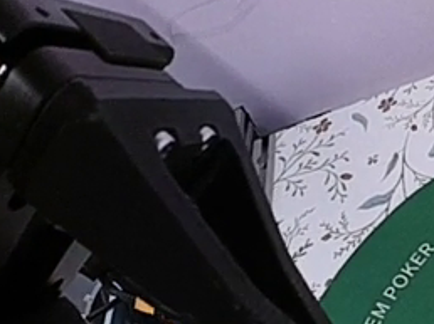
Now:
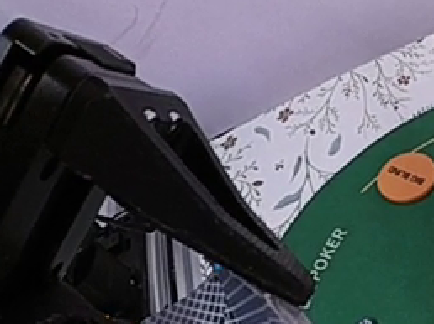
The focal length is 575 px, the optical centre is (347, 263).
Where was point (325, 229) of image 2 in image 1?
[412, 241]
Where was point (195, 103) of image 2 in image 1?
[291, 79]
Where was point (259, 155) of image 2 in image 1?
[353, 145]
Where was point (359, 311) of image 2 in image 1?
out of view
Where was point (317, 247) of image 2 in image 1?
[399, 261]
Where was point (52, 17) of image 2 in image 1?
out of view
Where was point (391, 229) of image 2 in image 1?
out of view
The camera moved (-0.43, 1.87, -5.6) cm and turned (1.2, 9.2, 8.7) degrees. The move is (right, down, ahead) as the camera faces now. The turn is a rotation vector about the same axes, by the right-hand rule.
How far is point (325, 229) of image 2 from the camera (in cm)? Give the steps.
Same point in image 1: (412, 241)
Lens distortion: small
Without the rotation = (412, 241) rotated by (-1.2, -9.2, -8.7) degrees = (317, 251)
Disparity in y = 251 − 229 = 22 px
Pixels from centre = 251 − 263 = -12 px
Depth = (focal length × move down − pixels from centre × move ahead) ÷ disparity = (575 × 1.87 − (-12) × (-5.6)) ÷ 22 = (1075.25 − 67.2) ÷ 22 = 1008.05 ÷ 22 = 45.8 cm
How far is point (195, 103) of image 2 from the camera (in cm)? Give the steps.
Same point in image 1: (291, 79)
Lens distortion: too large to triangulate
Depth by eye ≈ 61.3 cm
